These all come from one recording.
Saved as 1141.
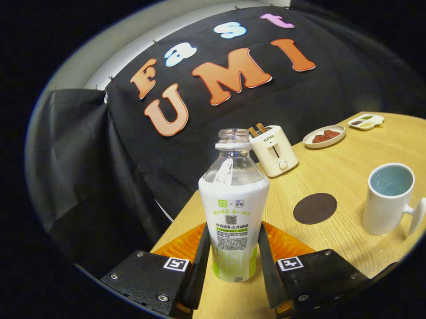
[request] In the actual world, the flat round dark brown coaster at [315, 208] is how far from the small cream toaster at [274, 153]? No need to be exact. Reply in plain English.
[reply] Straight line: 9 inches.
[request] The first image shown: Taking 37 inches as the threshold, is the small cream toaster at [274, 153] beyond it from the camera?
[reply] No.
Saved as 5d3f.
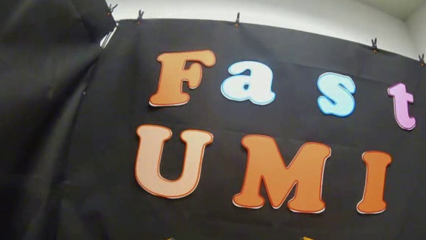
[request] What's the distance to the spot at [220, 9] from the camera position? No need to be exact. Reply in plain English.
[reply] 67 inches or so.
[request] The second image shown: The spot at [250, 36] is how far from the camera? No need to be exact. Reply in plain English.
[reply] The depth is 44 inches.
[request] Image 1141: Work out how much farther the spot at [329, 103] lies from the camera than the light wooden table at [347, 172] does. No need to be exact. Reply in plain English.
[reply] About 12 inches further away.
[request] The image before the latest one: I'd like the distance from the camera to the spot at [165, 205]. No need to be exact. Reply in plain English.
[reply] Looks like 36 inches.
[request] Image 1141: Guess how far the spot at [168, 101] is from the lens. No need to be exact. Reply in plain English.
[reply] Depth: 29 inches.
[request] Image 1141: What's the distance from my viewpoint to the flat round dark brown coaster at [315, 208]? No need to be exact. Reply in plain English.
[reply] 7 inches, roughly.
